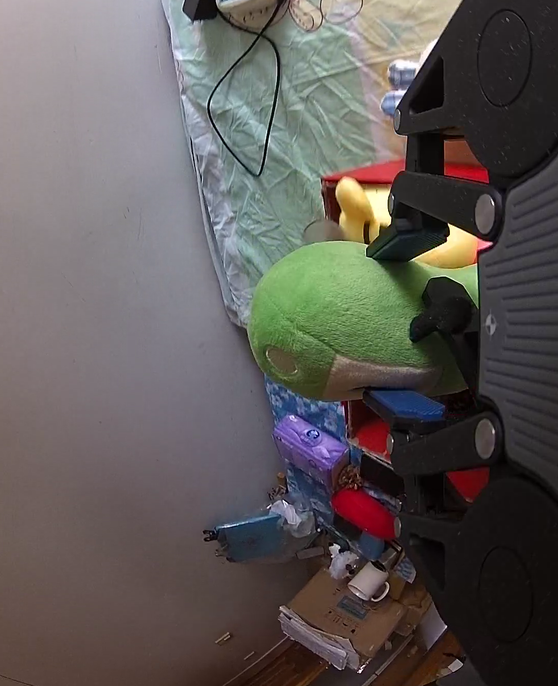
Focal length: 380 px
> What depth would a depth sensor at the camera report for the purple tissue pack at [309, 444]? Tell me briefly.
Depth: 744 millimetres.
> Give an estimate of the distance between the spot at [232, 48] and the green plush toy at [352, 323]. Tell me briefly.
About 509 millimetres.
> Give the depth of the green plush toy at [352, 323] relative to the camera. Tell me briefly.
125 millimetres from the camera.
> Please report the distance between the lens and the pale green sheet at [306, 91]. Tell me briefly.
389 millimetres, roughly.
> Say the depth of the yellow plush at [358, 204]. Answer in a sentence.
It's roughly 233 millimetres from the lens.
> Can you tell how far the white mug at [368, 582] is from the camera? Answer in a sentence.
It's about 900 millimetres away.
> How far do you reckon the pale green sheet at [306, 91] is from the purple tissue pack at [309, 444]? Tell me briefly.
approx 614 millimetres
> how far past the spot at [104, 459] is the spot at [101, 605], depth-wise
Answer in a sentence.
The gap is 118 millimetres.
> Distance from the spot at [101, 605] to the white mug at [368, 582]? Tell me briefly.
Best guess: 760 millimetres.
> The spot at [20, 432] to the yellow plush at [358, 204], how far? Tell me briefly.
~658 millimetres
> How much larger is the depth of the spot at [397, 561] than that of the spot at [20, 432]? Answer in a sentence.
The spot at [397, 561] is 270 millimetres farther back.
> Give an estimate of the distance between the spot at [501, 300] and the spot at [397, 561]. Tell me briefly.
Around 997 millimetres.
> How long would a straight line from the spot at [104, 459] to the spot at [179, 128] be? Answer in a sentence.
I get 653 millimetres.
